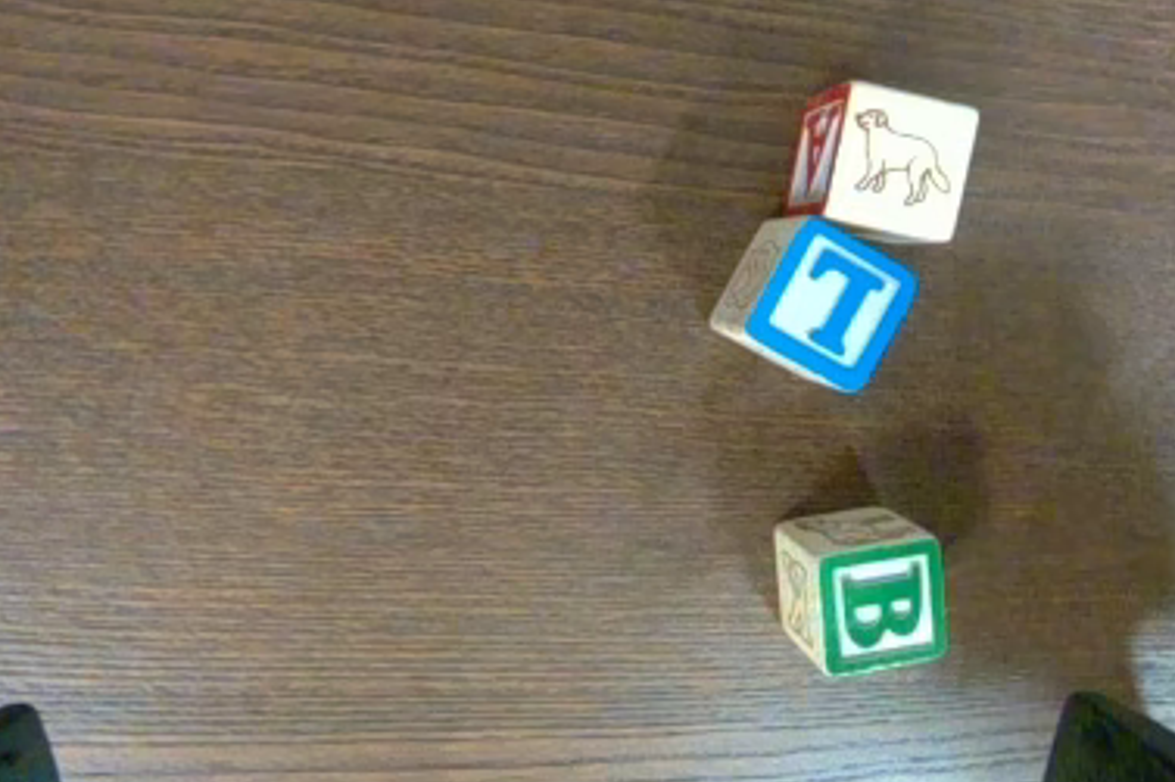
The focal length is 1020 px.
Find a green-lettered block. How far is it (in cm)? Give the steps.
Location: (858, 556)
Edges: (850, 513), (875, 667)
Span in the image = sqrt((875 - 850)^2 + (667 - 513)^2) = 156 px
Physical span: about 3.7 cm
Distance = focal length * physical span / span in the image = 1020 * 3.7 / 156 = 24.2 cm
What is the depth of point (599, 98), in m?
0.242
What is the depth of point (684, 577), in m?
0.260
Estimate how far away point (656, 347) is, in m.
0.251
